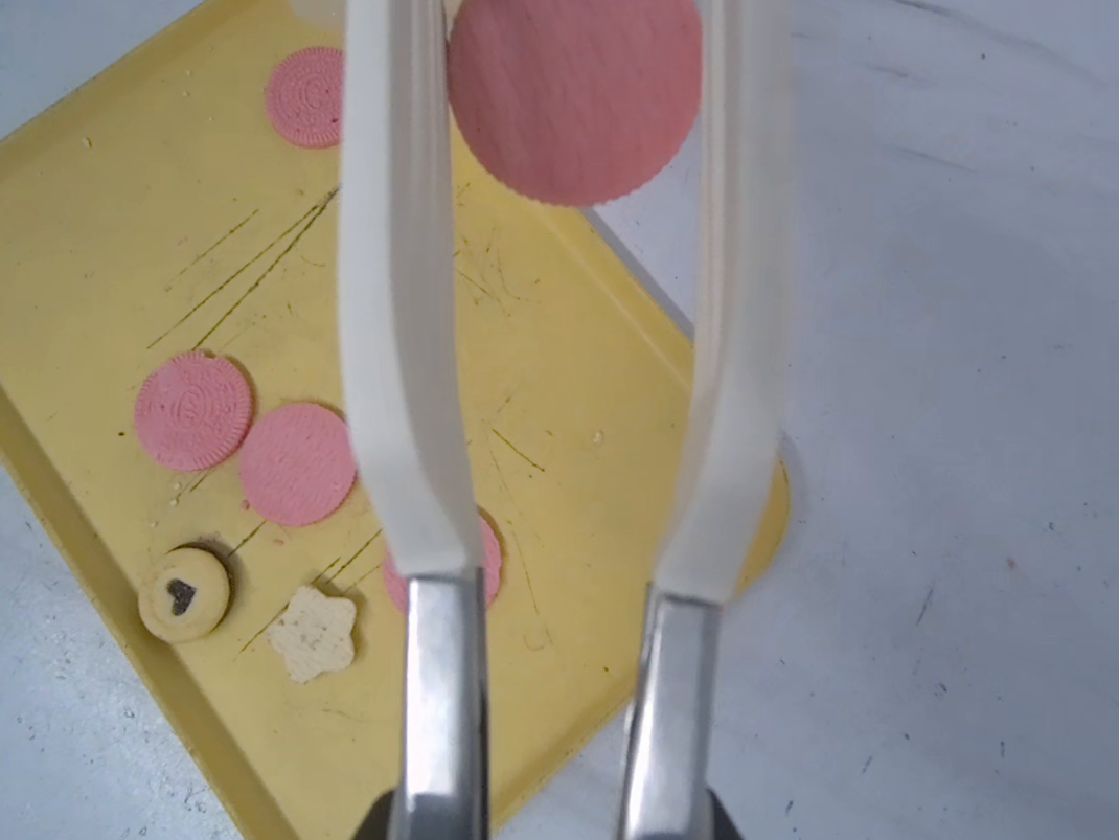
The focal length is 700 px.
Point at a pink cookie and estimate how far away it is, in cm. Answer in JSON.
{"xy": [192, 406], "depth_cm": 26.4}
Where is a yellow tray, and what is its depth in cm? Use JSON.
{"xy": [130, 235], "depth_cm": 28.1}
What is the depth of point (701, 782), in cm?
6.8
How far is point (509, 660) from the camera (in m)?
0.25
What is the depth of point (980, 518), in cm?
26.9
